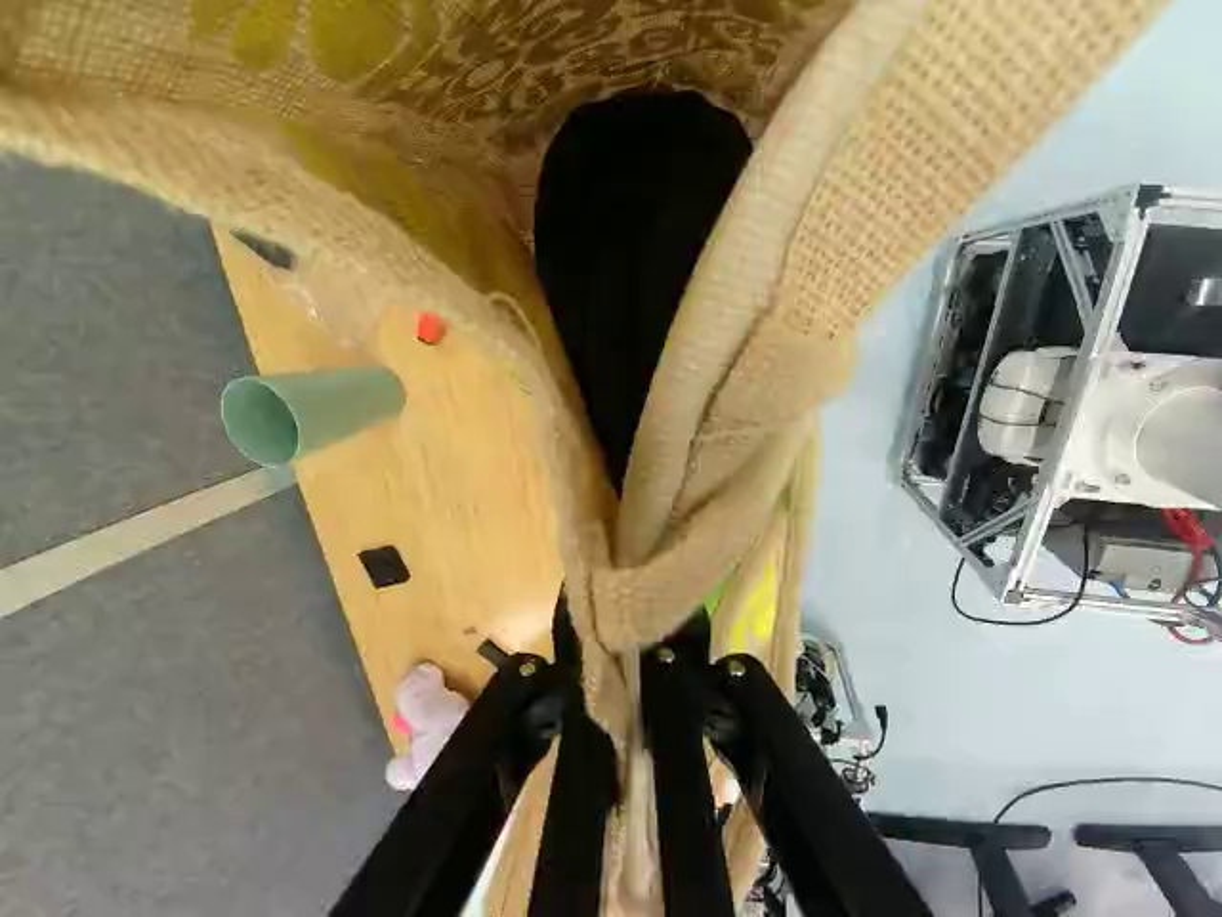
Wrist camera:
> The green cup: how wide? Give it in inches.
The true width of the green cup is 3.2 in.
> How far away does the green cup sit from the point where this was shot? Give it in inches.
The depth of the green cup is 17.7 in.
